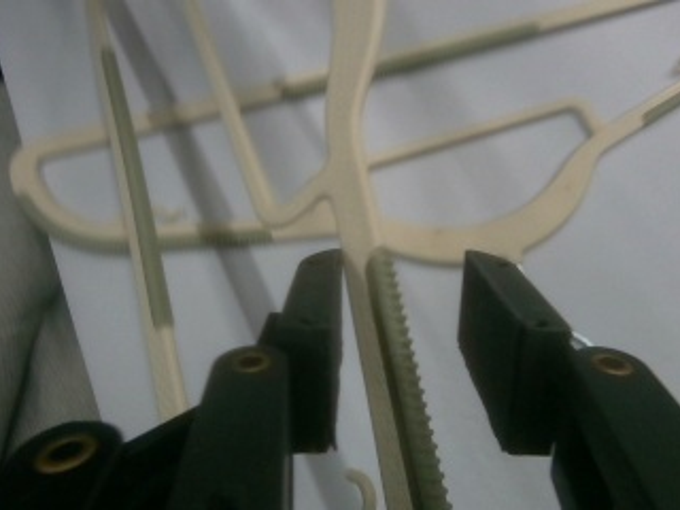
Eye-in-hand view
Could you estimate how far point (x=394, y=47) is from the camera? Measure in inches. 10.1 inches
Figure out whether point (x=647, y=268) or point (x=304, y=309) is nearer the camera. Point (x=304, y=309)
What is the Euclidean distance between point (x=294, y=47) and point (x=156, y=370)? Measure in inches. 7.1 inches
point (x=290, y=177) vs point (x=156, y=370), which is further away Point (x=290, y=177)
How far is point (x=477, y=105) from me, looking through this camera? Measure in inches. 9.5 inches
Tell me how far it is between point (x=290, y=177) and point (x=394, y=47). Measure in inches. 3.9 inches
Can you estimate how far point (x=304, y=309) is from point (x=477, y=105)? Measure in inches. 7.9 inches
